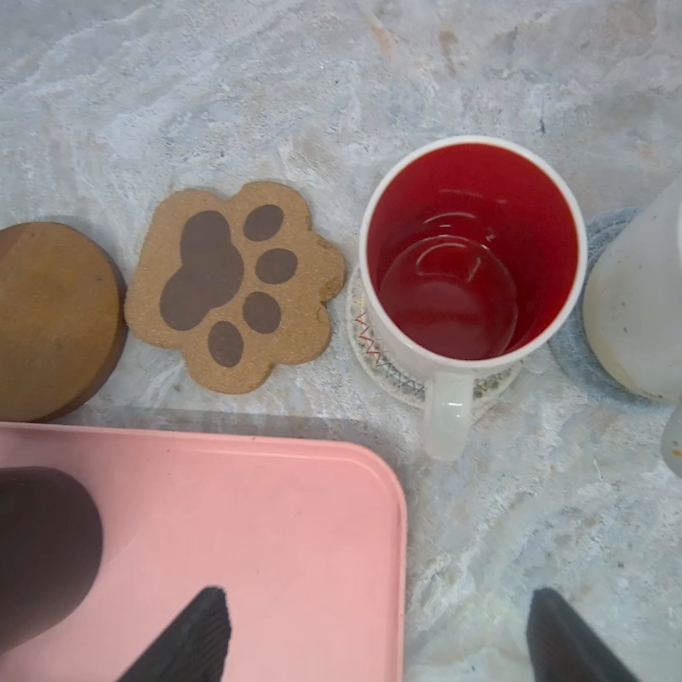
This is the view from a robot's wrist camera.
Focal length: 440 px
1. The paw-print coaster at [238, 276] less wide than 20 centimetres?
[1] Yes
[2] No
1
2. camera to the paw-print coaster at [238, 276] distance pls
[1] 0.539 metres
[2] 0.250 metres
2
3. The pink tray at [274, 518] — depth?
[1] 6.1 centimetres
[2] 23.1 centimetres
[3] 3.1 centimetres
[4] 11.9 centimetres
2
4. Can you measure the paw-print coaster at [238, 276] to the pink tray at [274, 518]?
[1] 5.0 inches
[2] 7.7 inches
1
